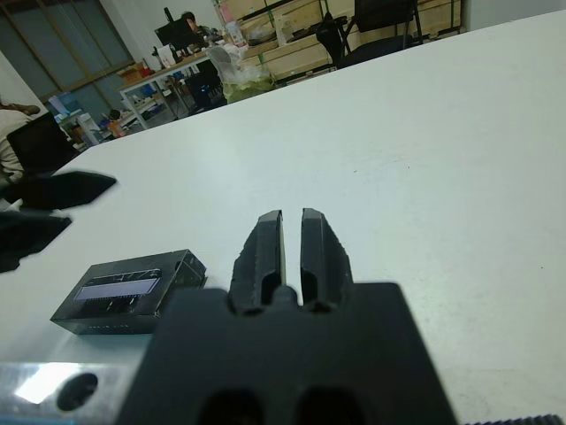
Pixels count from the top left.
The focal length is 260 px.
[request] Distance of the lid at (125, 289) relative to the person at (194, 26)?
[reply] 162.8 in
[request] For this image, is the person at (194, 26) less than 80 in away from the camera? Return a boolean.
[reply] False
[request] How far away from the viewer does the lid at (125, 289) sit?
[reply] 7.9 in
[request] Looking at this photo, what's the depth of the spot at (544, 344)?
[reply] 4.5 in
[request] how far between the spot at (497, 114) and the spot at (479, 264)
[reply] 7.6 in
